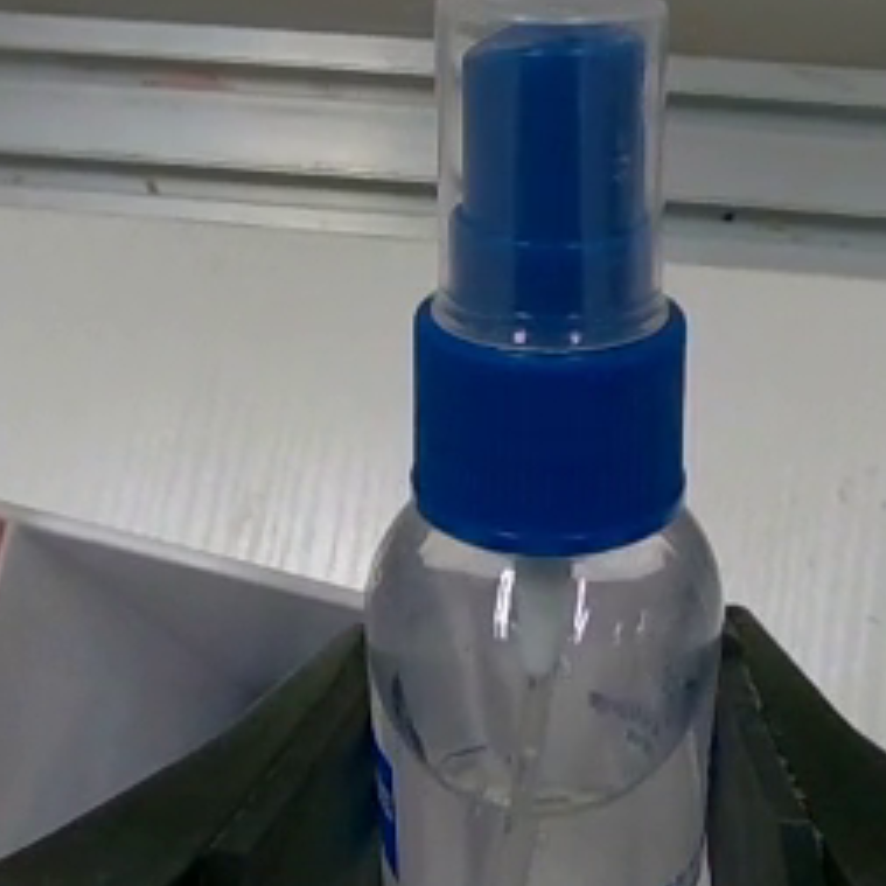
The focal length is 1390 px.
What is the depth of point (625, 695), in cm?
12.0
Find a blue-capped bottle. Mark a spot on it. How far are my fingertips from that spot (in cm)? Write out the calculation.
Where the fingertips would meet: pixel (553, 644), depth: about 14.9 cm
Blue-capped bottle: pixel (544, 579), depth: about 11.5 cm
Ahead = object depth - fingertip depth = 11.5 - 14.9 = -3.4 cm
Right of the fingertips: about 0.0 cm
Down from the fingertips: about -1.0 cm
Distance = sqrt(ahead^2 + right^2 + down^2) = sqrt((-3.4)^2 + 0.0^2 + (-1.0)^2) = 3.5 cm
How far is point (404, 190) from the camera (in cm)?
33.1
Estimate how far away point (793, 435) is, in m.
0.285
